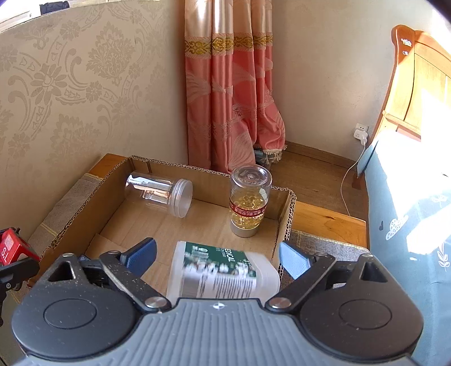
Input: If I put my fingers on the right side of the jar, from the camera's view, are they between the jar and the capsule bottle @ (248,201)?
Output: yes
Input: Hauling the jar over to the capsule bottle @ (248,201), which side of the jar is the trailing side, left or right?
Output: left
